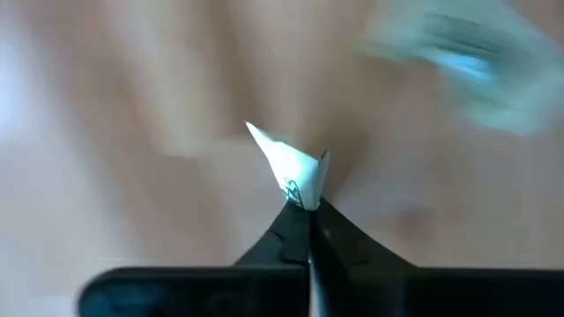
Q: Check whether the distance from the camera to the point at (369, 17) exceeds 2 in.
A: yes
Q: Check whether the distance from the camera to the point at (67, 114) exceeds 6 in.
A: no
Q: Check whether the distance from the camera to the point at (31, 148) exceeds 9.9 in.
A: no
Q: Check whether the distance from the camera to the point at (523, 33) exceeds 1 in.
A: yes
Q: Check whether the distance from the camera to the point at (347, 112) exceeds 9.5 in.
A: no
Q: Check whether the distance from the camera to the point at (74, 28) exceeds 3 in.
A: yes
